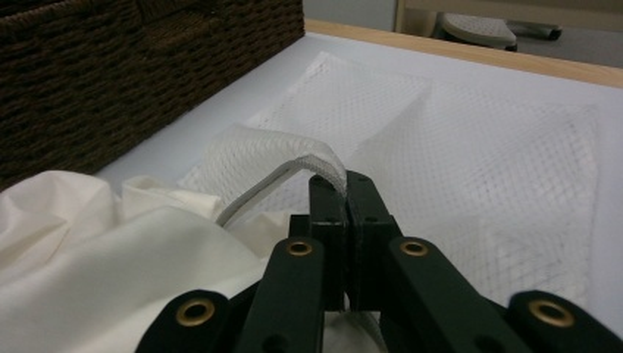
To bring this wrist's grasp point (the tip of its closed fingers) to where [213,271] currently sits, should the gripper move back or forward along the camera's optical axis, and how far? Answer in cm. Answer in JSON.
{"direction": "forward", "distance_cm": 4.0}

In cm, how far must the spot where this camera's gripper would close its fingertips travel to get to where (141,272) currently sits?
9.6

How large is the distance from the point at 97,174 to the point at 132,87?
3.12 inches

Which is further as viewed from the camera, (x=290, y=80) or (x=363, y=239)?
(x=290, y=80)

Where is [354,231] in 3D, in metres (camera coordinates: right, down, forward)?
(0.011, 0.014, 0.082)

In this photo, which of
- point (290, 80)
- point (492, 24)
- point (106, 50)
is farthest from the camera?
point (492, 24)

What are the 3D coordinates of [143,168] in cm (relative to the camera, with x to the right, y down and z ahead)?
(-14.2, -0.6, 27.0)

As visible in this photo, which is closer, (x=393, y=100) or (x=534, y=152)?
(x=534, y=152)

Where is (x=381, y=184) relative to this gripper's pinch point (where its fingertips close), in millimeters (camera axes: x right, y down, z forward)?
(43, 0, 121)

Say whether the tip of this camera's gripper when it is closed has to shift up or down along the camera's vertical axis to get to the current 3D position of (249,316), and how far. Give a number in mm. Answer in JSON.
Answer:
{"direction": "down", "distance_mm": 16}

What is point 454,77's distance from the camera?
33.1 centimetres

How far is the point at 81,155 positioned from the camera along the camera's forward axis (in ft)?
0.836

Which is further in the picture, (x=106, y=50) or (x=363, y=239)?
(x=106, y=50)

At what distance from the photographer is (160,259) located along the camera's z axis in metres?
0.147

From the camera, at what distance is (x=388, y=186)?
232mm

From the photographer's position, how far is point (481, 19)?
5.113ft

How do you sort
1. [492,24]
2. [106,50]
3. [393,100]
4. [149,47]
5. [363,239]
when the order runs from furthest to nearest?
[492,24]
[393,100]
[149,47]
[106,50]
[363,239]

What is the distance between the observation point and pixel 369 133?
10.89 inches

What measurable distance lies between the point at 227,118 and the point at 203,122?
0.023 m

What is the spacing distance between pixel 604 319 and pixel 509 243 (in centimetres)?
5.2

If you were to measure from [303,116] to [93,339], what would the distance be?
0.230m

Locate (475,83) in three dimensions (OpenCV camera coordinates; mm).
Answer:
(166, -94, 321)

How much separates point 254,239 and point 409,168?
5.06 inches

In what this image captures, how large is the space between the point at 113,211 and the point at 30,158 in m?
0.106

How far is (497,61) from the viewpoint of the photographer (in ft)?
1.212

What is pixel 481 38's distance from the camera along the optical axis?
1.463 metres

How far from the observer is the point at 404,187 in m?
0.229
